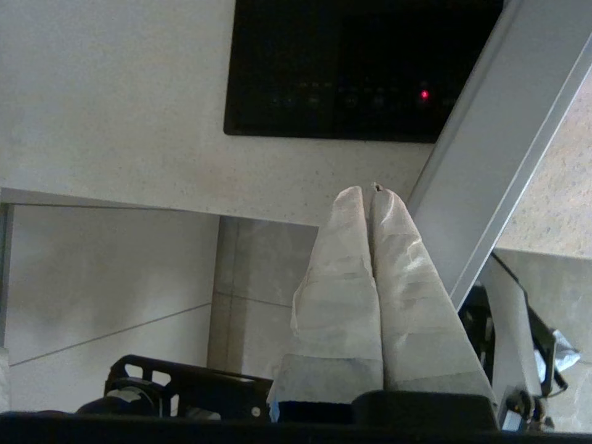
point (24, 124) depth (from camera) (millimetres)	640
point (251, 344) camera distance (millimetres)	1493
how much farther point (533, 261) is than point (306, 182) (millimetres)	592
3D dist point (251, 344) to point (287, 261) (millimetres)	357
